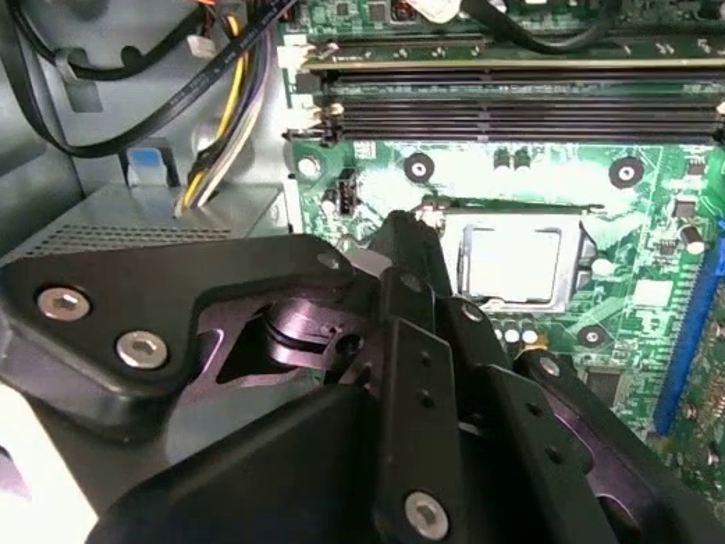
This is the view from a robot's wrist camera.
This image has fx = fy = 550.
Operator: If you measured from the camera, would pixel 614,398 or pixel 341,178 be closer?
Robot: Pixel 341,178
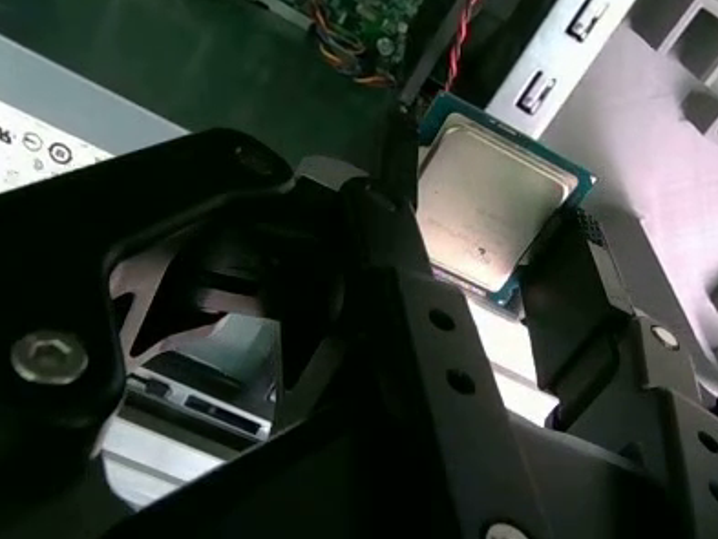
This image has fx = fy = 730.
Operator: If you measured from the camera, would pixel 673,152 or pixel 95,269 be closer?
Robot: Pixel 95,269
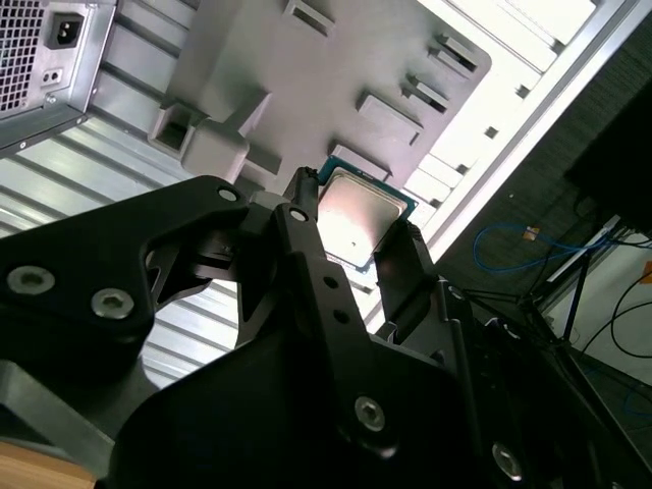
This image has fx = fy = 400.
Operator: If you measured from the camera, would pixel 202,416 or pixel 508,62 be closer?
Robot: Pixel 202,416
